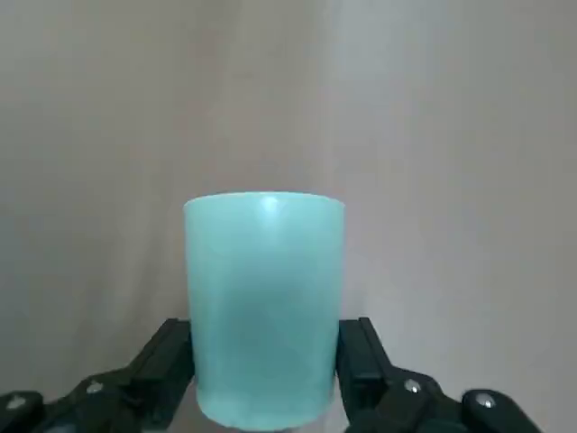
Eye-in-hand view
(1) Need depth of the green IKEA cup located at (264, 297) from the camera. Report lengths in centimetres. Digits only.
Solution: 11.3
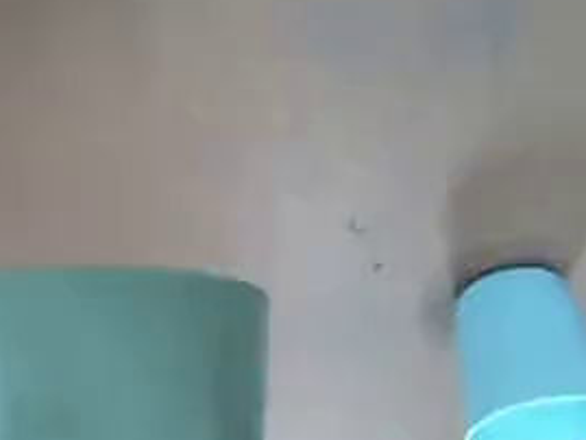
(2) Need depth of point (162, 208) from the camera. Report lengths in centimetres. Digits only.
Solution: 39.6
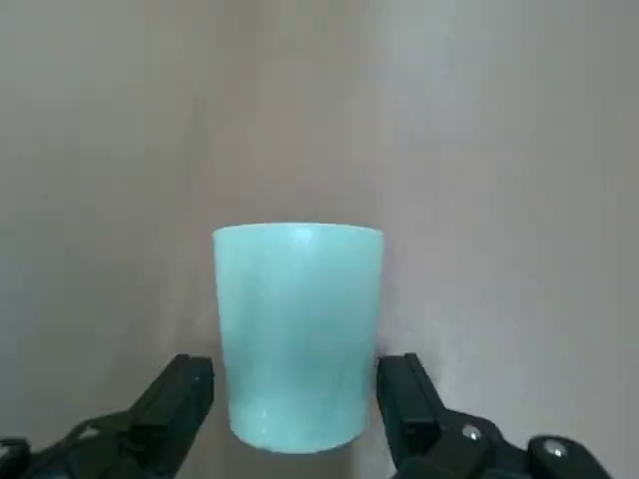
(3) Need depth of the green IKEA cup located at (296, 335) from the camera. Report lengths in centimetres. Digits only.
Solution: 13.8
